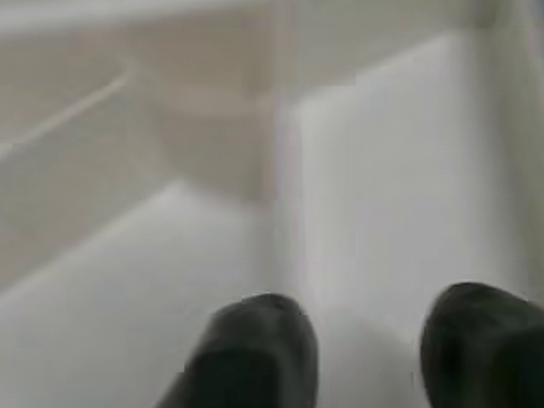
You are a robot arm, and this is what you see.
**Need depth of pixel (392, 172) from the camera. Answer in m. Round it. Tell me briefly.**
0.15 meters.

**Need depth of pixel (459, 25) from the camera. Answer in m. Round it. Tell me briefly.**
0.17 meters.

**Need depth of pixel (396, 97) from the camera. Answer in m. Round it. Tell me briefly.**
0.16 meters.

**Need depth of pixel (174, 233) from the camera. Answer in m. Round it. Tell me briefly.**
0.16 meters.

**Need depth of pixel (423, 208) from the camera. Answer in m. Round it. Tell me briefly.**
0.14 meters.

**Need depth of pixel (433, 324) from the camera. Answer in m. Round it. Tell me briefly.**
0.09 meters.

**Estimate the distance between the camera and pixel (174, 221). Answer in m. Round it. Tell me briefly.**
Roughly 0.16 meters.

